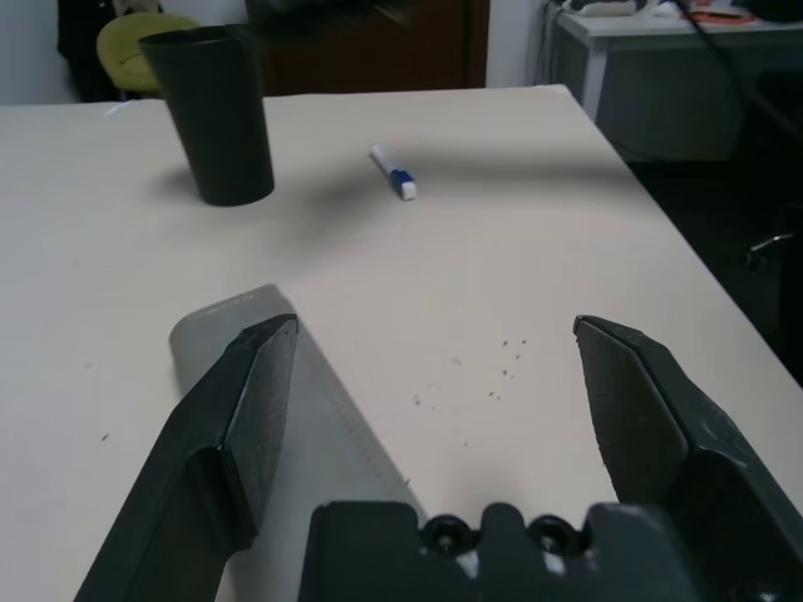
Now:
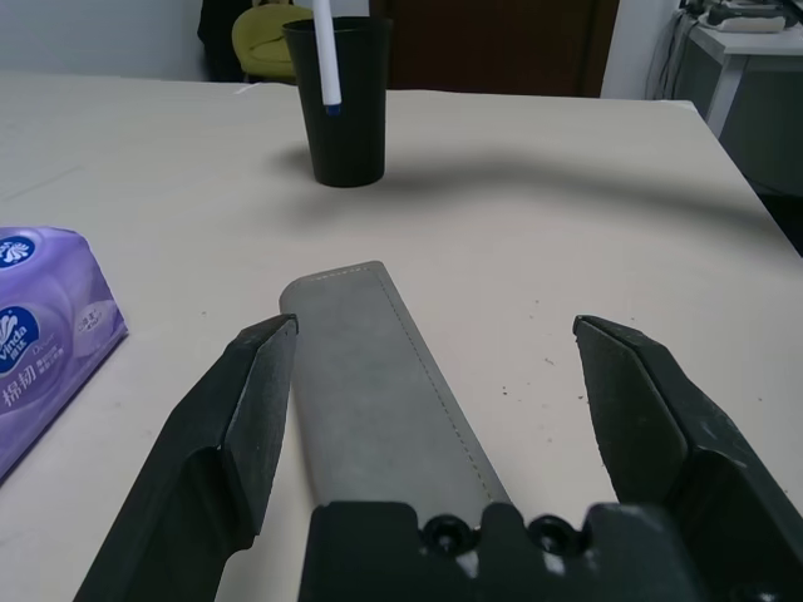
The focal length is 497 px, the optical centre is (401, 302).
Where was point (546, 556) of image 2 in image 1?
on the gripper
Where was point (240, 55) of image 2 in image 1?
[109, 71]
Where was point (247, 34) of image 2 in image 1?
[115, 47]
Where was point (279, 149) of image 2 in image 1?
[160, 171]
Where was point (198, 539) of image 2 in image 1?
on the gripper
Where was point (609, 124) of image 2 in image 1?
[492, 114]
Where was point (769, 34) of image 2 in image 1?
[624, 17]
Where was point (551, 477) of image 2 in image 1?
[470, 482]
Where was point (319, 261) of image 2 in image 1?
[212, 289]
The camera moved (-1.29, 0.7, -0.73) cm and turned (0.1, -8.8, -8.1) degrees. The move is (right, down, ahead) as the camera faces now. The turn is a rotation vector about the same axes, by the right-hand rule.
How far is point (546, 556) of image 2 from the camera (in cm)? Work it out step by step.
Same point in image 1: it moves with the camera, so can't triangulate
Depth ≈ 6.0 cm
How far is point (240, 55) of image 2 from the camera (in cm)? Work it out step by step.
Same point in image 1: (109, 71)
Lens distortion: small
Corrected for the turn = (109, 71) rotated by (-0.1, 8.8, 8.1) degrees = (236, 57)
Shift in x = 236 - 240 = -4 px, too small to triangulate
Depth ≈ 157.1 cm
